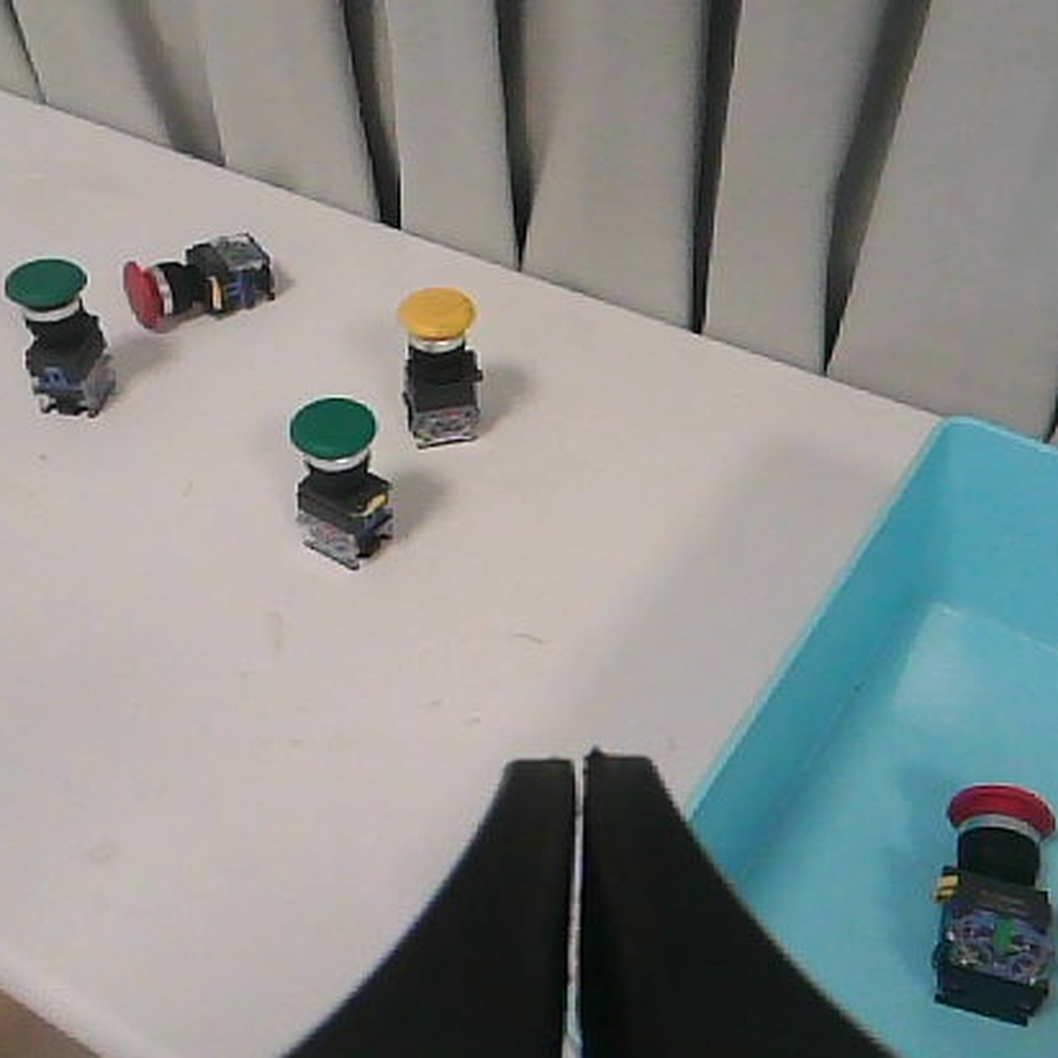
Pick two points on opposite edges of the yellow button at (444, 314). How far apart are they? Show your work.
Physical size ≈ 3.7 cm
Edges: (399, 314), (473, 314)
Size in the image = 473 − 399 = 74 px
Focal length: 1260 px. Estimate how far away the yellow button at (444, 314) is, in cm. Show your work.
Distance from the camera = focal length × physical size / size in the image = 1260 × 3.7 / 74 = 63.0 cm
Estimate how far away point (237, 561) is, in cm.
60.6
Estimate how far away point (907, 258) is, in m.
0.635
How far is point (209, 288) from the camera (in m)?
0.727
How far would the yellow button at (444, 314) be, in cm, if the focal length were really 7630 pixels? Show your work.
Distance from the camera = focal length × physical size / size in the image = 7630 × 3.7 / 74 = 381.5 cm
